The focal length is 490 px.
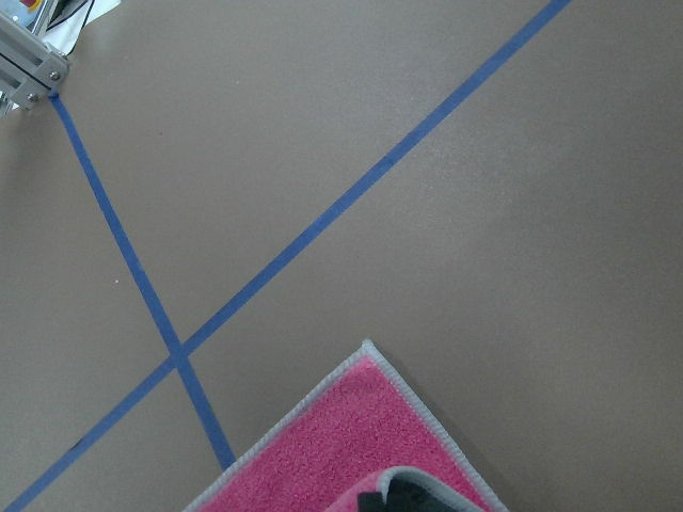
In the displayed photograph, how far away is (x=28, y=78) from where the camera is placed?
1.641 feet

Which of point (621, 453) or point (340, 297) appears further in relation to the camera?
point (340, 297)

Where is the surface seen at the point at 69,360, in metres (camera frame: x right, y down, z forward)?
(-0.202, 0.079, 0.365)

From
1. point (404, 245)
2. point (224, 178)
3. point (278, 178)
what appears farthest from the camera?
point (224, 178)

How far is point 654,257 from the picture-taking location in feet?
0.74

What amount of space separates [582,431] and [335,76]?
0.27 meters

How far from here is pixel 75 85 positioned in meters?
0.51

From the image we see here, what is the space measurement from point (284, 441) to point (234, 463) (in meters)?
0.03

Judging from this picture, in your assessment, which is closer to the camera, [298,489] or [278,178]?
[298,489]

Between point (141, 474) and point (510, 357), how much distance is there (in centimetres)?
23.0

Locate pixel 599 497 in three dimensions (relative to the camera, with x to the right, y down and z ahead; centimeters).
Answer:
(10.6, 10.1, 20.3)

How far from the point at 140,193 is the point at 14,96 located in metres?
0.23

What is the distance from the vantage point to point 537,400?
0.23 m

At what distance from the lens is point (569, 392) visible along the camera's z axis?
221 mm

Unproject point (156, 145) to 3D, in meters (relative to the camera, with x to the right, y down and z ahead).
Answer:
(-0.156, -0.092, 0.415)

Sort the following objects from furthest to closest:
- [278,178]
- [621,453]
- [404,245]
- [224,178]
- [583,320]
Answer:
[224,178] > [278,178] > [404,245] > [583,320] > [621,453]

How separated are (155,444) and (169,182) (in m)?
0.20

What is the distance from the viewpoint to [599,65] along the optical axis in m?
0.27

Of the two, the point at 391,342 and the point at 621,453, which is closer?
the point at 621,453

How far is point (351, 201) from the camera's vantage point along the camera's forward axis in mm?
309

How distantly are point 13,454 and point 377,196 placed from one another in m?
0.32

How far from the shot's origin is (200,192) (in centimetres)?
37.1

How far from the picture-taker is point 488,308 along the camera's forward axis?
25.0 cm
